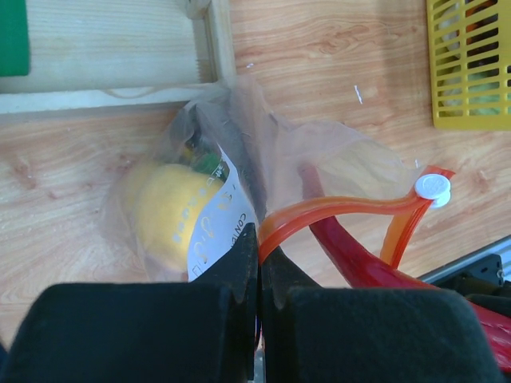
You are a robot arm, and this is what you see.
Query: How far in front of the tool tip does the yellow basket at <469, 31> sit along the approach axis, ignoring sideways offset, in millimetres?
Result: About 329 mm
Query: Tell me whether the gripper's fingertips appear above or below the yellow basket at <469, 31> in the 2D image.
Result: Below
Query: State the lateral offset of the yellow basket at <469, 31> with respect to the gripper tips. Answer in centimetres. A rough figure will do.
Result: Right 25 cm
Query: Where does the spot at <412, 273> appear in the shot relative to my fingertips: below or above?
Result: Below
